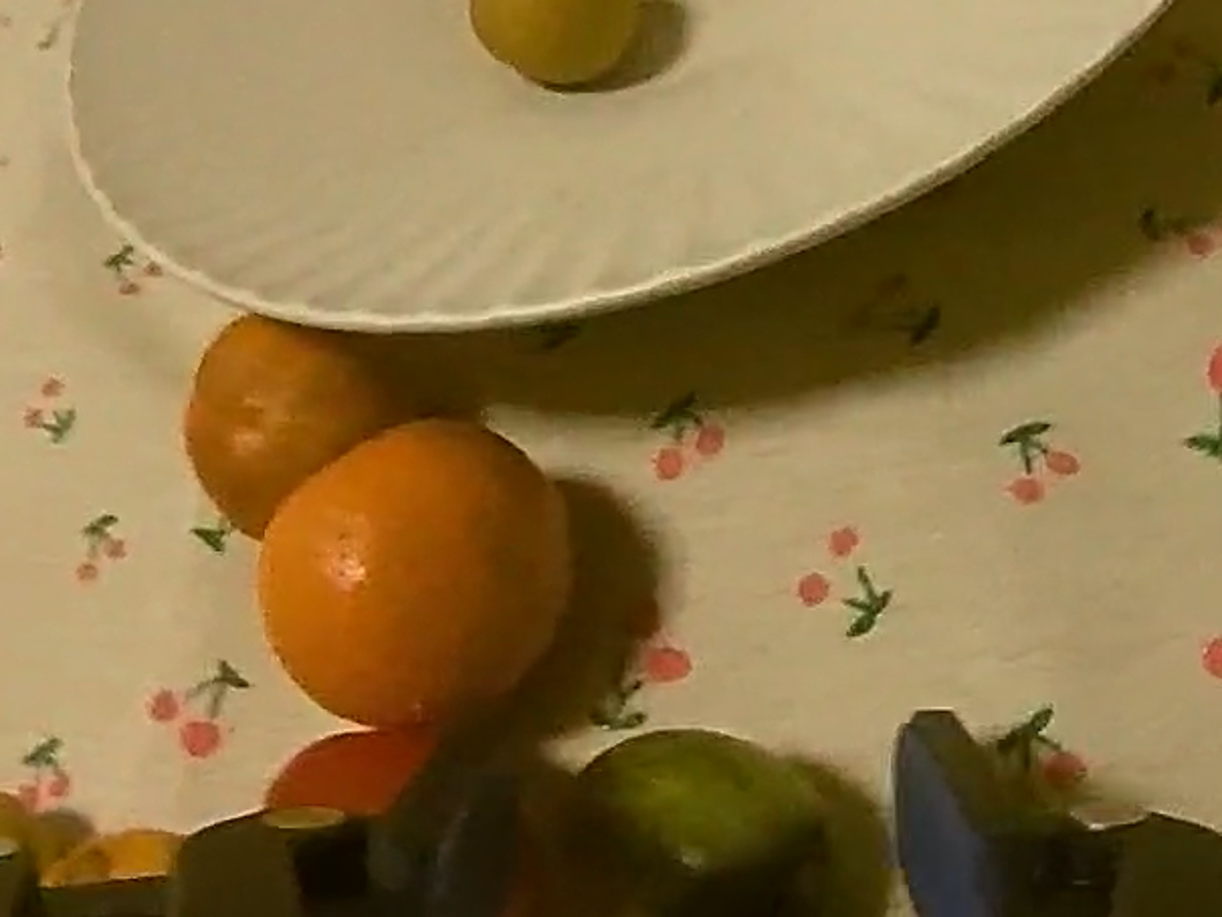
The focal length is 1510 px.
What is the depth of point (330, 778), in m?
0.164
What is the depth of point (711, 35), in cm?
25.2
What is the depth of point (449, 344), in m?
0.232
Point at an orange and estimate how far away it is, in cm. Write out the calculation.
Position in the image: (417, 566)
Edge pixels: (287, 671), (555, 484)
Size in the image = sqrt((555 - 287)^2 + (671 - 484)^2) = 327 px
Actual size: about 4.2 cm
Distance = focal length * actual size / size in the image = 1510 * 4.2 / 327 = 19.4 cm
